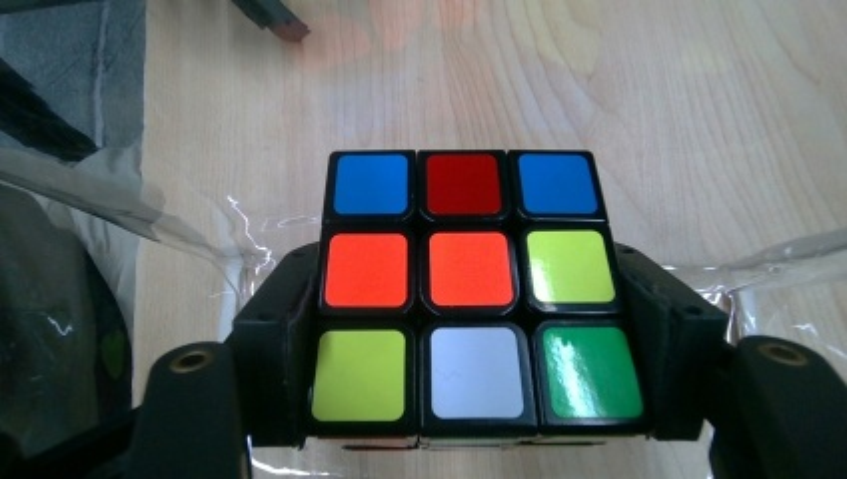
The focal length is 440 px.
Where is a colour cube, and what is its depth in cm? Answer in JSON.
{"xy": [476, 294], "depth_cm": 8.1}
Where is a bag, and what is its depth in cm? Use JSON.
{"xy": [188, 234], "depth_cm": 22.6}
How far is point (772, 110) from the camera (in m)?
0.21
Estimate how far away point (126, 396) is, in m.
0.25
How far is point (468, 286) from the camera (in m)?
0.08
